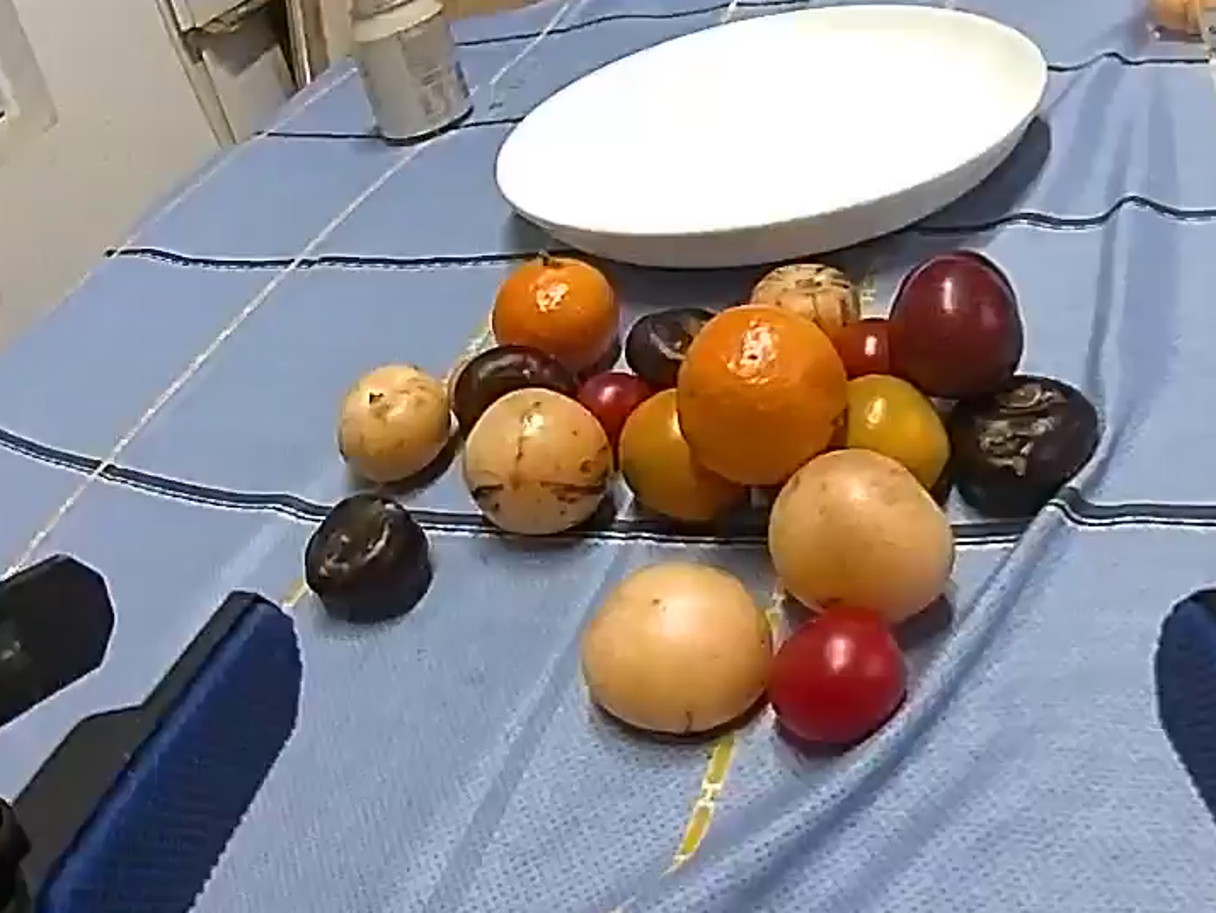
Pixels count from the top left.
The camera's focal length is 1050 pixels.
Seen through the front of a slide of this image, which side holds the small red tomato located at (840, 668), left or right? right
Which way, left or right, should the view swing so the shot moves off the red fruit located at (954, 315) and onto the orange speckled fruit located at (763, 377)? left
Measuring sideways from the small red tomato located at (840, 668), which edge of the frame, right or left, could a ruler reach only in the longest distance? left
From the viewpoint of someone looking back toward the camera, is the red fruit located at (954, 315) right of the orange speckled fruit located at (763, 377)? no
